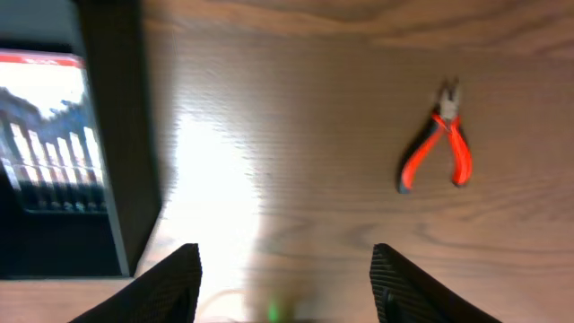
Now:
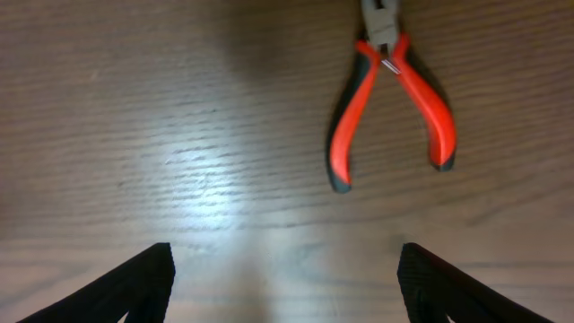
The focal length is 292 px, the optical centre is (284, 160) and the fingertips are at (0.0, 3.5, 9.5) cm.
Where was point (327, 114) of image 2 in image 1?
[404, 148]
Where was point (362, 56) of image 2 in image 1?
[434, 122]
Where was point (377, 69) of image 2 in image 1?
[441, 130]
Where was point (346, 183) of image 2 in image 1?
[408, 189]
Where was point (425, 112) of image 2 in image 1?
[458, 156]
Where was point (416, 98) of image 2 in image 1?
[456, 148]
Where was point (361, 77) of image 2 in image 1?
[431, 133]
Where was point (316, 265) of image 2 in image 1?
[370, 237]
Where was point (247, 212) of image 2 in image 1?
[340, 200]
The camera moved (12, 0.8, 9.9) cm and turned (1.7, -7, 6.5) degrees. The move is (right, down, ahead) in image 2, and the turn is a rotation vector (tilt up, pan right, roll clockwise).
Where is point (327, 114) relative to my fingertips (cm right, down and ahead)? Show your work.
Same point in image 1: (404, 148)
Lens distortion: small
Without the rotation = (404, 148) rotated by (-1.7, 7, -6.5) degrees = (446, 140)
Parallax in x = 446 − 327 = 119 px
Pixels from centre = 446 − 284 = 162 px
Depth = (focal length × move right − pixels from centre × move ahead) / parallax = (292 × 12 − 162 × 9.9) / 119 = (3504 − 1603.8) / 119 = 1900.2 / 119 = 16.0 cm
Right of the camera = (x − centre x) × depth / focal length = (327 − 284) × 16.0 / 292 = 2.4 cm
Down from the camera = (y − centre y) × depth / focal length = (114 − 160) × 16.0 / 292 = -2.5 cm
Offset = (right, down, depth) − fingertips = (2.4, -2.5, 16.0) − (0.0, 3.5, 9.5) = (2.4, -6.0, 6.5) cm
Between the fingers? no
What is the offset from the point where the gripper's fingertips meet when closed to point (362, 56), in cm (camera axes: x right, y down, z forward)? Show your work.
Same point in image 1: (434, 122)
Lens distortion: small
Without the rotation = (434, 122) rotated by (-1.7, 7, -6.5) degrees = (476, 108)
Parallax in x = 476 − 362 = 114 px
Pixels from centre = 476 − 284 = 192 px
Depth = (focal length × move right − pixels from centre × move ahead) / parallax = (292 × 12 − 192 × 9.9) / 114 = (3504 − 1900.8) / 114 = 1603.2 / 114 = 14.1 cm
Right of the camera = (x − centre x) × depth / focal length = (362 − 284) × 14.1 / 292 = 3.8 cm
Down from the camera = (y − centre y) × depth / focal length = (56 − 160) × 14.1 / 292 = -5.0 cm
Offset = (right, down, depth) − fingertips = (3.8, -5.0, 14.1) − (0.0, 3.5, 9.5) = (3.8, -8.5, 4.6) cm
Between the fingers? no
